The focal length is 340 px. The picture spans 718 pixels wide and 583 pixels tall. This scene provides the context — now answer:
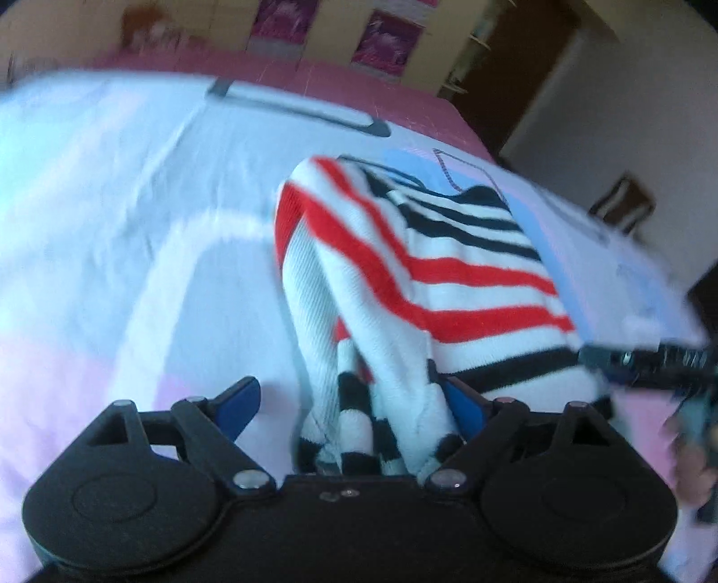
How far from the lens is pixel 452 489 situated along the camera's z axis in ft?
0.182

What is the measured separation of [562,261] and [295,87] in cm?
115.7

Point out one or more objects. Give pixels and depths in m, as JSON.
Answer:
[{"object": "soft sheet", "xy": [112, 224], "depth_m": 0.157}]

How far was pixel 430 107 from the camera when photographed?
1491 mm

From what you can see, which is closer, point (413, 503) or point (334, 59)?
point (413, 503)

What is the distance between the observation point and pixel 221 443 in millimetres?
70

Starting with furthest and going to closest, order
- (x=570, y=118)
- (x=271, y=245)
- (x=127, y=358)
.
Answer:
(x=570, y=118)
(x=271, y=245)
(x=127, y=358)

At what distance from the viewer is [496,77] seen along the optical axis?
91.13 inches

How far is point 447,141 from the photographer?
1210 millimetres

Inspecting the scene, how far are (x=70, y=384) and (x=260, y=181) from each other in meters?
0.191

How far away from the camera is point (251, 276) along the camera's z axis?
0.594 ft

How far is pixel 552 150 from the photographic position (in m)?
2.430

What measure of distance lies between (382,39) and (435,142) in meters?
2.044

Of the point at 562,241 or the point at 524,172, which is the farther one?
the point at 524,172

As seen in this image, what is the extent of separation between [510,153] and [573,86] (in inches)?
42.02

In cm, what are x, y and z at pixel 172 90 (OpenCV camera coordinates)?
(-20.8, -24.5, 28.4)

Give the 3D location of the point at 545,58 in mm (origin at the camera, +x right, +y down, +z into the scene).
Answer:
(1809, -2310, 2087)

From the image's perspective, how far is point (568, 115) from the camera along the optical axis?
7.247 ft
